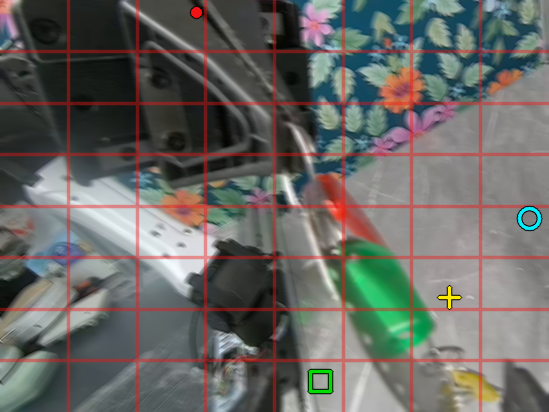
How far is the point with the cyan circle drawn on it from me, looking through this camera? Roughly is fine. 423 mm
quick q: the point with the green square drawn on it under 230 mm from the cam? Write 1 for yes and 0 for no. 0
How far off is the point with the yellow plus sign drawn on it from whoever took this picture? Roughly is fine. 424 mm
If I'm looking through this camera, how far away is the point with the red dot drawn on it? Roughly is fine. 129 mm
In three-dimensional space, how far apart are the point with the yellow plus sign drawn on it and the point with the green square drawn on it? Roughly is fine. 189 mm
